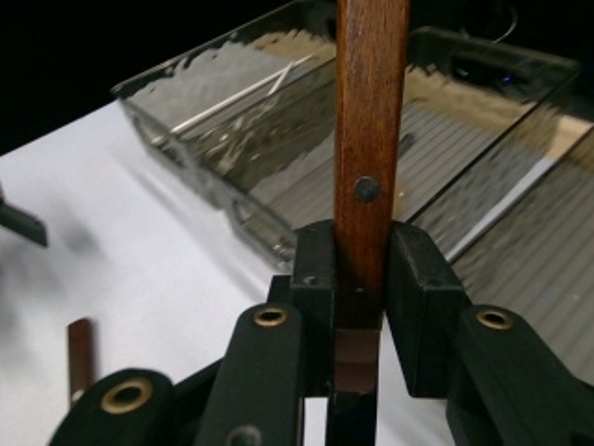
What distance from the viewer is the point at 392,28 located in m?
0.07

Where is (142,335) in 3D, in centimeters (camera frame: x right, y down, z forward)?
(-11.1, 8.1, 29.6)

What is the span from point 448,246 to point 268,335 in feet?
0.82

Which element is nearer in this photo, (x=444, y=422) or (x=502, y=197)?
(x=444, y=422)

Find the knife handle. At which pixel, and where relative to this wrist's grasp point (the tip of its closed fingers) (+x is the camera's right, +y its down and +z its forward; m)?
(370, 140), offset (0.000, -0.023, -0.032)

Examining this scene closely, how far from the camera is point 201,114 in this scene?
47.9cm

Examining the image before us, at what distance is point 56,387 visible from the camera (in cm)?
28.1

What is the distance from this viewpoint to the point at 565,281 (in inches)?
10.06

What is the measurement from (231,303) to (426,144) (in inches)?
9.11

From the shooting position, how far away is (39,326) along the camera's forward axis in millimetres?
321

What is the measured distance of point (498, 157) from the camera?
0.874ft

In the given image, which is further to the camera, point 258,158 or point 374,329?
point 258,158

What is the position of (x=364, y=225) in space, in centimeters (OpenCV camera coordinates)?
(1.5, 0.1, 8.6)

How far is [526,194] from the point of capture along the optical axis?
222mm

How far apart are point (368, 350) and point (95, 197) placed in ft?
1.31

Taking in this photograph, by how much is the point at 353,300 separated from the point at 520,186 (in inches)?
11.44

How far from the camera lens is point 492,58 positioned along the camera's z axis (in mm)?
344

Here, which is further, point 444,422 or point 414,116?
point 414,116
